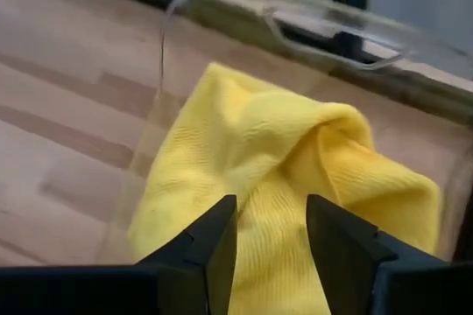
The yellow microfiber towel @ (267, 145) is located 5 centimeters from the end effector's fingertips.
